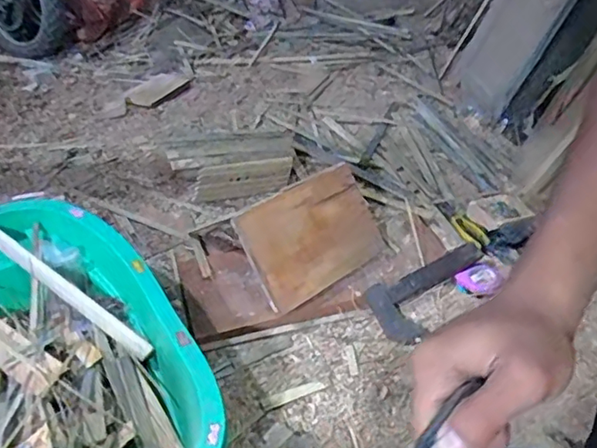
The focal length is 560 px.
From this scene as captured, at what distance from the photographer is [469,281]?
1.12 metres

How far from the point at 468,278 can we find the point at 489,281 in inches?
1.59

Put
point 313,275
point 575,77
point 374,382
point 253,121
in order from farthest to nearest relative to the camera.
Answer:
point 253,121
point 575,77
point 313,275
point 374,382

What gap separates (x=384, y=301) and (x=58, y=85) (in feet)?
4.32

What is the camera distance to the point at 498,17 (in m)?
1.75

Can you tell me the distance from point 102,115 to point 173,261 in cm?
69.2

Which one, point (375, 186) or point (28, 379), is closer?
point (28, 379)

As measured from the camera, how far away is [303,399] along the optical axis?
3.102ft

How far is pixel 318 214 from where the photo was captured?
1086mm

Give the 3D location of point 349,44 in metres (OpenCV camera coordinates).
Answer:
(0.202, -0.706, 2.233)

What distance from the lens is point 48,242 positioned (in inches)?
40.84

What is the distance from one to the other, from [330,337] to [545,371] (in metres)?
0.80

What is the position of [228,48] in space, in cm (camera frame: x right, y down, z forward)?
(-25.4, -63.7, 206.8)

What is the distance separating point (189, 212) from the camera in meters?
1.33

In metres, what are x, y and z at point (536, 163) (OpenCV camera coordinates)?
(0.577, -0.146, 1.353)

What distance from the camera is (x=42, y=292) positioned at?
0.97 metres

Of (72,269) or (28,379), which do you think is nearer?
(28,379)

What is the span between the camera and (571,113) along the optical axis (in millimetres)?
1341

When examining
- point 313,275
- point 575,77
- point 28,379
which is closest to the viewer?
point 28,379

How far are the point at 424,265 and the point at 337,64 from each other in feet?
3.63

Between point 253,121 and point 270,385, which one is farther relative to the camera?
point 253,121

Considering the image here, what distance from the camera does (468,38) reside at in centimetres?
187.4

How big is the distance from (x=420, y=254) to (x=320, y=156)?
45.1 centimetres
